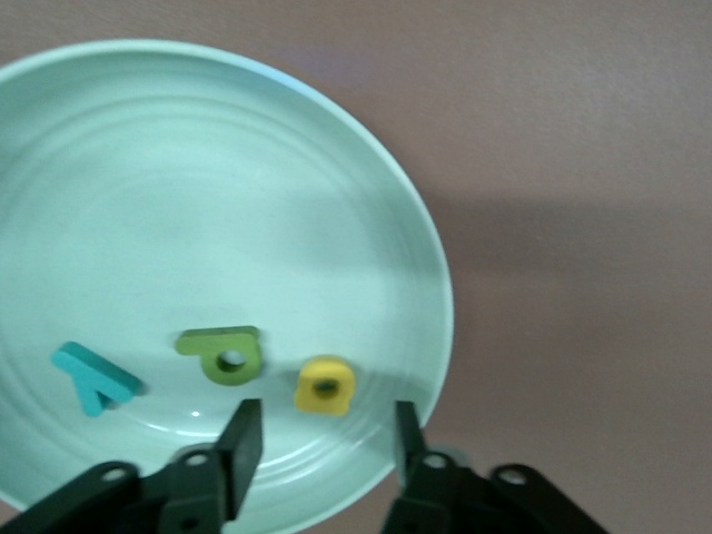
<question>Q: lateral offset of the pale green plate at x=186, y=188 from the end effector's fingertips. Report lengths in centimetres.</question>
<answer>5.3 to the left</answer>
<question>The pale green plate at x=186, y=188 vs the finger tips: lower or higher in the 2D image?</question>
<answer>higher</answer>
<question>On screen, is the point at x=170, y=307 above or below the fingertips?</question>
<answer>above</answer>
